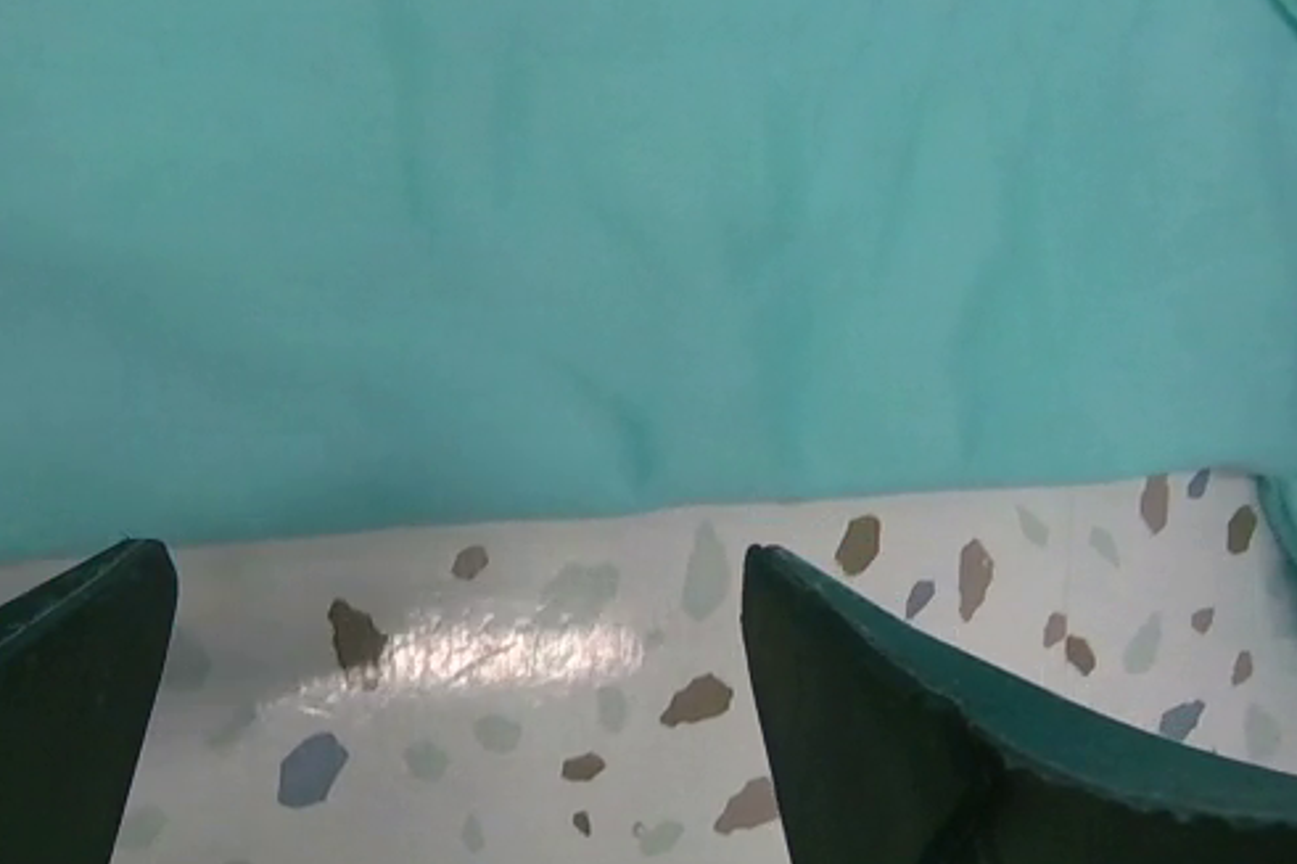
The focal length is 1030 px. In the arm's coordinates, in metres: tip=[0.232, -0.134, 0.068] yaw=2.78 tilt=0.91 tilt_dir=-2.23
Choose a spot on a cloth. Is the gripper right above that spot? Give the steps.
Cloth: at (384, 141)
Where the gripper would land: (357, 526)
Error right in the image ≈ 0.005 m
Error up in the image ≈ 0.077 m
Image right, in the arm's axes = (cos(yaw), sin(yaw)) = (cos(2.78), sin(2.78)) = (-0.935, 0.354)
Image up, in the arm's axes = (-sin(yaw), cos(yaw)) = (-0.354, -0.935)
Move = error right × image right + error up × image up = 0.005 × (-0.935, 0.354) + 0.077 × (-0.354, -0.935) = (-0.032, -0.070) m
Goal = tip + move = (0.232, -0.134) + (-0.032, -0.070) = (0.200, -0.204) m
Length of the move = √((-0.032)² + (-0.070)²) = 0.077 m
Lined up (within 0.02 m)? 0.077 ≥ 0.02, so no
